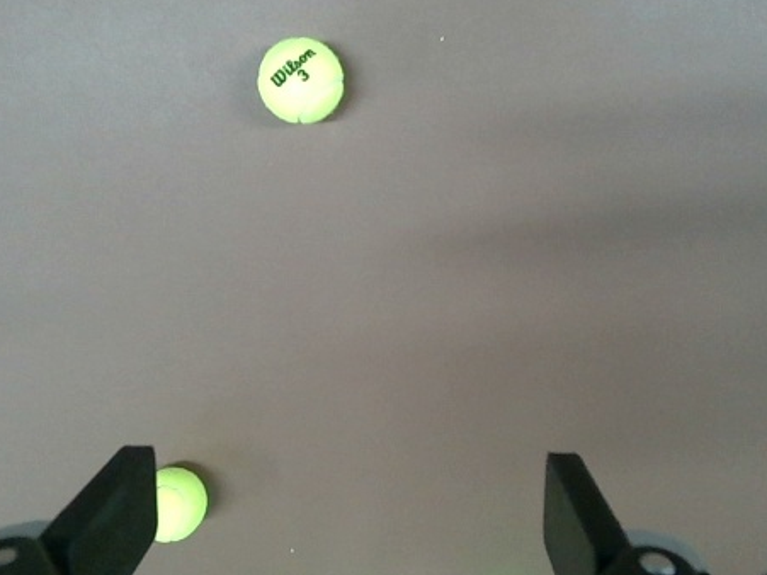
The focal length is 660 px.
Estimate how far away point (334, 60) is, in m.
0.53
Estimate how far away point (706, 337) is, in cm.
63.1
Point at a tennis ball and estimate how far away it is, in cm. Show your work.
Position in the image: (298, 70)
Opposite edges: (257, 80), (342, 80)
Span in the image = 342 - 257 = 85 px
Physical span ~ 6.7 cm
Distance from the camera = focal length * physical span / span in the image = 660 * 6.7 / 85 = 52.0 cm
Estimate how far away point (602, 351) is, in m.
0.63
